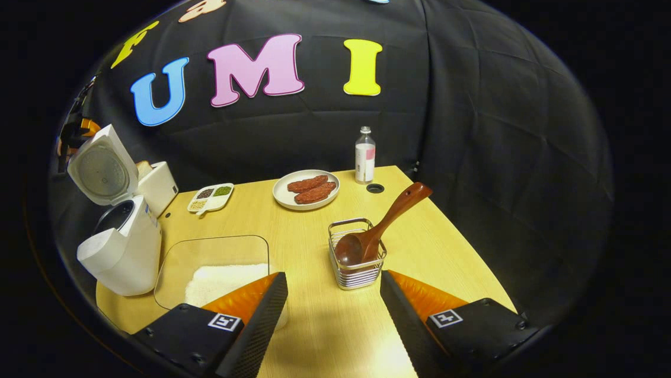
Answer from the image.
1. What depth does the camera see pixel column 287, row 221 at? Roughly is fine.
Approximately 46 cm
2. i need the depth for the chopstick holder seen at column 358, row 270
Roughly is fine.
Approximately 26 cm
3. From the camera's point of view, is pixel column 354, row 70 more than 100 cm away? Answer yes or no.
No
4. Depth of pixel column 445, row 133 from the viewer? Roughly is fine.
Approximately 73 cm
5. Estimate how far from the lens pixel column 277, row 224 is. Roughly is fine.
Approximately 45 cm
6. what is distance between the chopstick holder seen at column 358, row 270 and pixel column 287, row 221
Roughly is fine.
Approximately 26 cm
